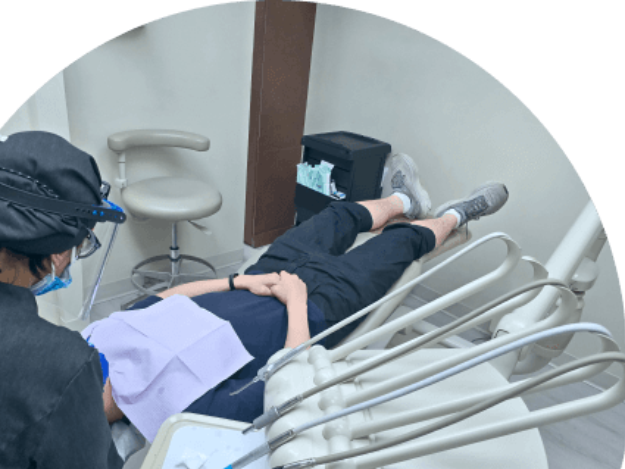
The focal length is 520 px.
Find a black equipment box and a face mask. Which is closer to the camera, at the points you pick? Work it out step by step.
Black equipment box: pixel (346, 169), depth ≈ 181.3 cm
Face mask: pixel (53, 280), depth ≈ 97.4 cm
Compare the depths: 97.4 < 181.3
Closer: face mask
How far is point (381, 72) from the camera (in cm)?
156.7
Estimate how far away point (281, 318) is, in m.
1.64
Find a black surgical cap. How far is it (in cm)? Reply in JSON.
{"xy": [19, 218], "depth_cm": 86.2}
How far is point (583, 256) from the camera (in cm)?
125.9
